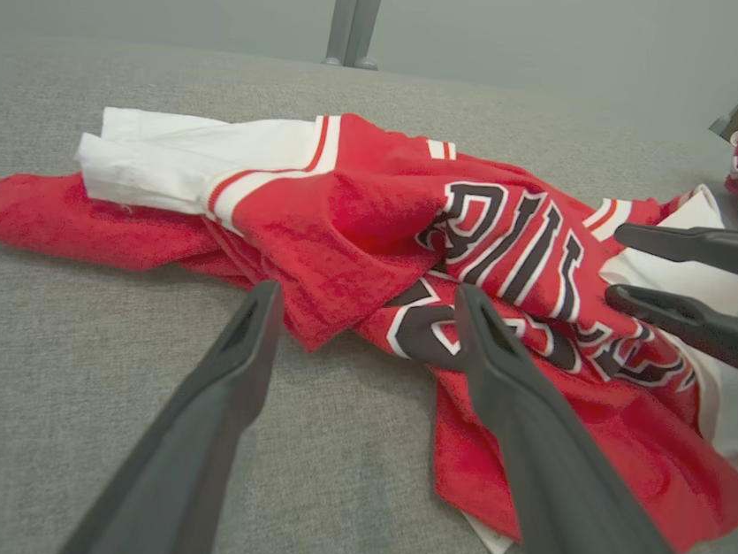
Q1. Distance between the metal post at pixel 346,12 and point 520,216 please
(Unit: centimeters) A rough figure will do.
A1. ~52 cm

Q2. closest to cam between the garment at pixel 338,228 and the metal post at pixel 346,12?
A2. The garment is closer to the camera.

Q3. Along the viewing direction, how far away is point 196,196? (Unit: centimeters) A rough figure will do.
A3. Its depth is about 15 cm.

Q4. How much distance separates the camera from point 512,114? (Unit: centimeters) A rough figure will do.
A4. It's roughly 35 cm from the lens.

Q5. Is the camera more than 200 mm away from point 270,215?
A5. no

